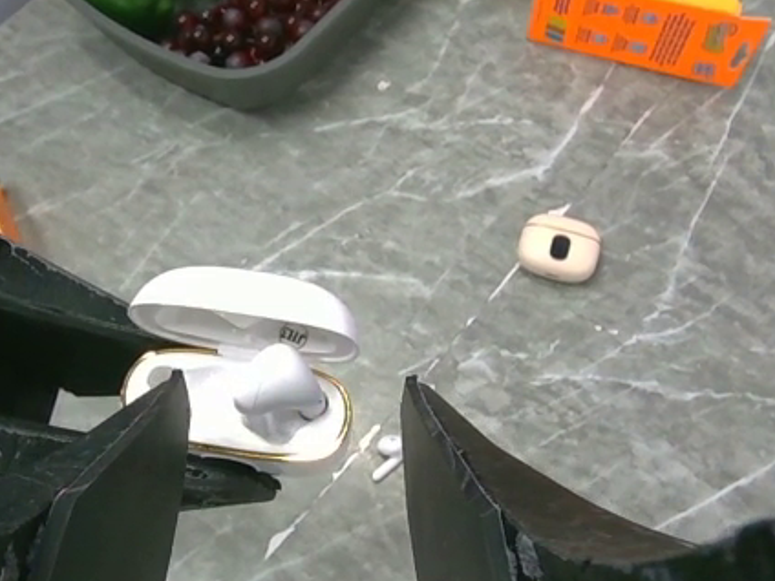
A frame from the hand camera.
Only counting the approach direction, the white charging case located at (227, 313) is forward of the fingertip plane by 2.0cm.
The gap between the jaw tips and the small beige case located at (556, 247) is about 38.0cm.
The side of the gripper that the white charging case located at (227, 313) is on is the left.
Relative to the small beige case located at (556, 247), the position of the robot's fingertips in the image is lower.
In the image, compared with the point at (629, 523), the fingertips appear higher.
